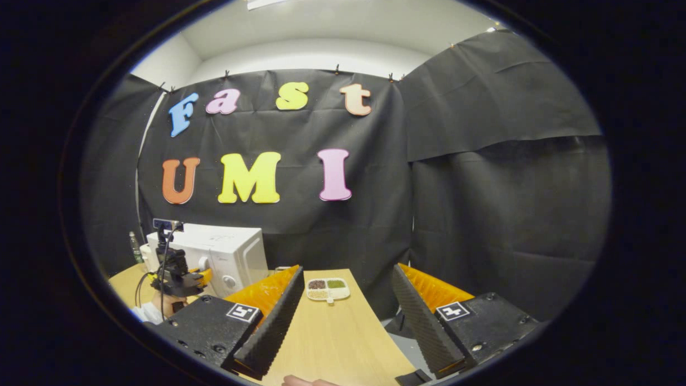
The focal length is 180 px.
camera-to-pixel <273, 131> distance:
0.876 m
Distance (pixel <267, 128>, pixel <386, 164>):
0.707 m
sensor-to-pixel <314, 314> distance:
0.435 m
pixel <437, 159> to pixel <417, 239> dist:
0.488 m
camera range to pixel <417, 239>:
0.888 m
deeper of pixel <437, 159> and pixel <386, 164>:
pixel <386, 164>
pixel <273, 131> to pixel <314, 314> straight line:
0.974 m
